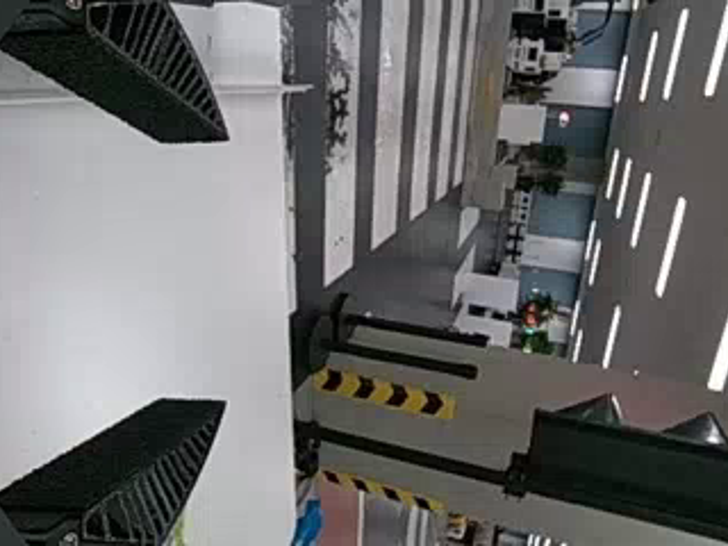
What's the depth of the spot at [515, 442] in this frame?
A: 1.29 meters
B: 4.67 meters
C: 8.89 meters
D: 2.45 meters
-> D
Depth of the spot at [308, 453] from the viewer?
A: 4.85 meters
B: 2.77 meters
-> B
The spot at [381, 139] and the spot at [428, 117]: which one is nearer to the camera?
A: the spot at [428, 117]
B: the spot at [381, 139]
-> B
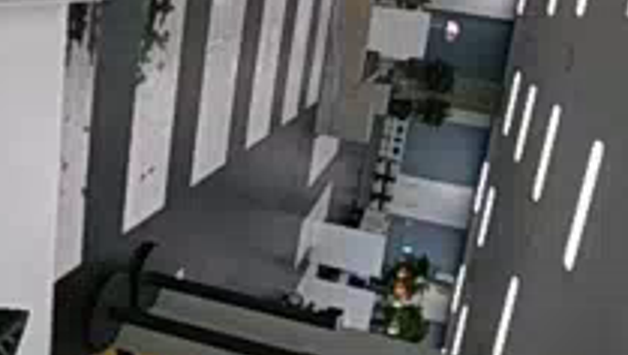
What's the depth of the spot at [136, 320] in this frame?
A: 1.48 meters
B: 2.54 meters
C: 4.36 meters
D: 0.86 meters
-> B
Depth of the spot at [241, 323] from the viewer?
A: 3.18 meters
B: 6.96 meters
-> A
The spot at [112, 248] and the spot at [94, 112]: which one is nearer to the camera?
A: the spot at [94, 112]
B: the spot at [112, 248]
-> A
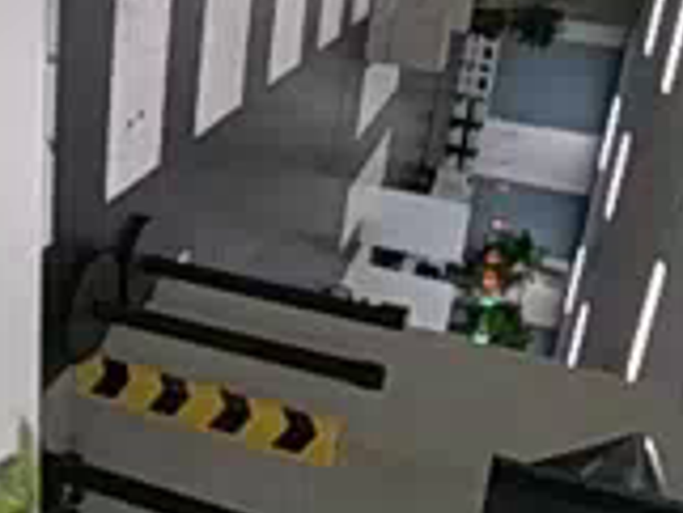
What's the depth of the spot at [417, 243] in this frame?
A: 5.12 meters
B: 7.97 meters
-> B
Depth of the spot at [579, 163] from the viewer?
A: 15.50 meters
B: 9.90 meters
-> A
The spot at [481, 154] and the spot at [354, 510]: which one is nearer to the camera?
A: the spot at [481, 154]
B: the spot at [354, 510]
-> B
